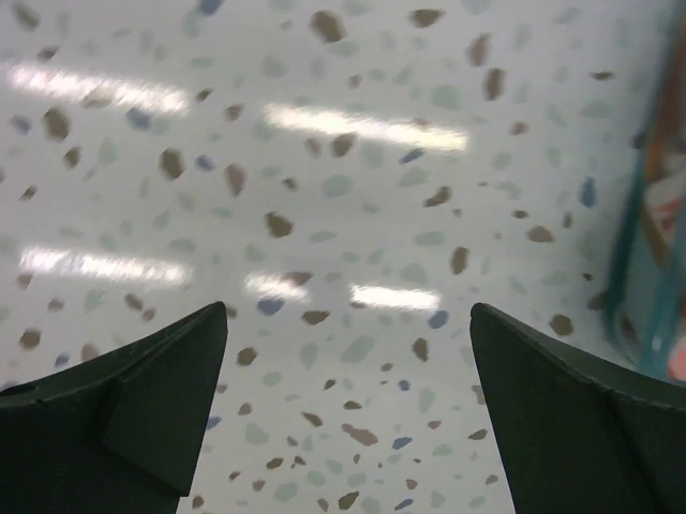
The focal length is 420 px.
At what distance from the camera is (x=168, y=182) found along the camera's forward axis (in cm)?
26.9

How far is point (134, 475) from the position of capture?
0.087 meters

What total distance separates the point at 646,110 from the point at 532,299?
0.497ft

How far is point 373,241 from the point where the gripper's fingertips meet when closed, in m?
0.146

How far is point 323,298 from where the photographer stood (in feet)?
0.970

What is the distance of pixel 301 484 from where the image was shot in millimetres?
328

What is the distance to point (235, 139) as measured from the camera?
0.267 metres

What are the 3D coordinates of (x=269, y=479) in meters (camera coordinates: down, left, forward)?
(0.167, 0.063, 0.324)

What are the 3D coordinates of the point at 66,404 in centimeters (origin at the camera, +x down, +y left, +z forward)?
(2.2, 4.5, 6.6)

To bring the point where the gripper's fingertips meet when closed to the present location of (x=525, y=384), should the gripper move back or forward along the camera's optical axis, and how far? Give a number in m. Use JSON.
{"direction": "back", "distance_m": 0.046}

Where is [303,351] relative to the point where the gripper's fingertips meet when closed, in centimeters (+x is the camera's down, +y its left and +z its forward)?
(4.5, 3.3, 15.4)

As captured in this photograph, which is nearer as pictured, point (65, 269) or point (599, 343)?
point (65, 269)

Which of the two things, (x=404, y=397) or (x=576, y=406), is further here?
(x=404, y=397)

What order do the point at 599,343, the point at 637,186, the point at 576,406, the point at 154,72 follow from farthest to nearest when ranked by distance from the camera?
the point at 599,343 > the point at 637,186 > the point at 154,72 > the point at 576,406

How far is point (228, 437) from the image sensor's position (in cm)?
31.3

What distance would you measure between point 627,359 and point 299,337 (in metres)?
0.255

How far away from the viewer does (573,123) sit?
0.935ft

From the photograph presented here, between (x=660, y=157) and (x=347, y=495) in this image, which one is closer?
(x=660, y=157)

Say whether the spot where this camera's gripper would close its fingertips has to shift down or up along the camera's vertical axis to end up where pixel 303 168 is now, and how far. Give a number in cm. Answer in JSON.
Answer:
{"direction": "up", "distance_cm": 8.0}

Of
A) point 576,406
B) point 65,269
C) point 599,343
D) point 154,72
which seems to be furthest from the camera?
point 599,343

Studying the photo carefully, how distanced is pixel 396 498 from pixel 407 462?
3.5cm

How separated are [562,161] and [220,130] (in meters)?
0.230

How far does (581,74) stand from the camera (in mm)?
278

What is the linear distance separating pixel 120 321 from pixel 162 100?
149 mm

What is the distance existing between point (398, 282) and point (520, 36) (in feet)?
0.588

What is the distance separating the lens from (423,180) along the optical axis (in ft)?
0.932

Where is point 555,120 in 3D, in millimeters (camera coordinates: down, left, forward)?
(-97, -138, 283)
